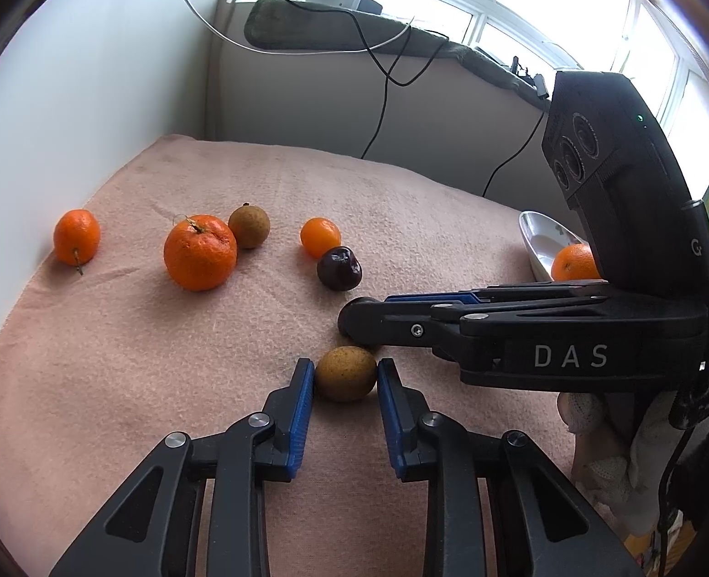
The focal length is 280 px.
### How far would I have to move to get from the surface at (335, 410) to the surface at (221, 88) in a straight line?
45.7cm

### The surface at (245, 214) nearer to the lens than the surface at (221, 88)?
yes

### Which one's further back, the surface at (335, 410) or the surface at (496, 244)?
the surface at (496, 244)

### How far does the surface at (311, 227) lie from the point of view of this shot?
16.5cm

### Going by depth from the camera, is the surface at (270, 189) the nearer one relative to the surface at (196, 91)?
yes

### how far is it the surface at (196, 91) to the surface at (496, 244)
44.0cm

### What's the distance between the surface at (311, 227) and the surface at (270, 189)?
7.7cm

